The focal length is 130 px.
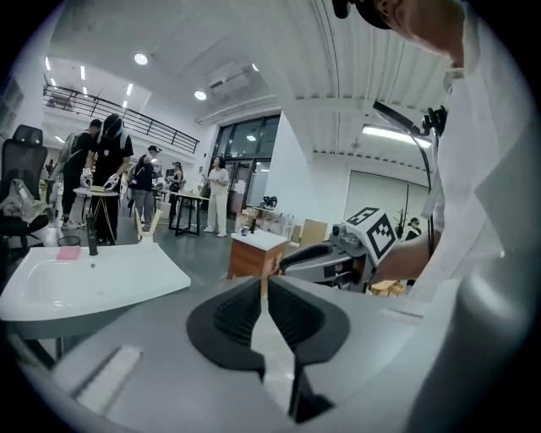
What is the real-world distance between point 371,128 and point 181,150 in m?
7.114

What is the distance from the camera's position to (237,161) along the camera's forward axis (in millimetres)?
5130

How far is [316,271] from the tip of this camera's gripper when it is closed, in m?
0.095

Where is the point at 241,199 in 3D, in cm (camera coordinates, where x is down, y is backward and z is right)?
(-61.7, -496.6, -104.7)

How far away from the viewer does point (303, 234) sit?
138.57 inches

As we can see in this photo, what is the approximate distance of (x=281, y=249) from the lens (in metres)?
1.473

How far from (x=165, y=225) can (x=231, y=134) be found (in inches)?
197.61

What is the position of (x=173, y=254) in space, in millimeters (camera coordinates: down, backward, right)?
(525, -1436, -1249)

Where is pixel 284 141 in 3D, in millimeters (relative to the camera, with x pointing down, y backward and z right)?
(-2385, -3815, 542)

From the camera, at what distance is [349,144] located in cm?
249.4

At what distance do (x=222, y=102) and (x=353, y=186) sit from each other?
6.699 metres

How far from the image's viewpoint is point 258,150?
15.458 feet

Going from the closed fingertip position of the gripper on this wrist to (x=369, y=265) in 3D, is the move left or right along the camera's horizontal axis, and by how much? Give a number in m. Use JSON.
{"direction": "right", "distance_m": 0.146}

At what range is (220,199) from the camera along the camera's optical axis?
2.674 metres

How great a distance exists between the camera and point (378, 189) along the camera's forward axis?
2.773 metres

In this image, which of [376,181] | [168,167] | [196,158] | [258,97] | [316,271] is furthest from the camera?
[196,158]

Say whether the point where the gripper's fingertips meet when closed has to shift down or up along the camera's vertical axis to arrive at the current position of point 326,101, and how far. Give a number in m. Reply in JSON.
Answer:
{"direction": "up", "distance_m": 1.787}

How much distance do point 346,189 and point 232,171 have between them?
4.362 meters

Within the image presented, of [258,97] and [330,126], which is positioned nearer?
[330,126]

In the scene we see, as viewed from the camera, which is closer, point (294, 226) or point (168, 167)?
point (294, 226)

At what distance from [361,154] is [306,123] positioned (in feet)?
5.983

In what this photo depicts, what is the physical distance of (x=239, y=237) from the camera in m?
1.275

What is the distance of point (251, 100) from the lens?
13.233 ft

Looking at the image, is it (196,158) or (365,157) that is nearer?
(365,157)

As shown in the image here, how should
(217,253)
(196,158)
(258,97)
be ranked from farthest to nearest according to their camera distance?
1. (196,158)
2. (258,97)
3. (217,253)

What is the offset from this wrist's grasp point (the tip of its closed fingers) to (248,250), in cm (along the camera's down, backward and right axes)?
(30.0, -110.7, -19.3)

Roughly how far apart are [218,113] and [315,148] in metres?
4.990
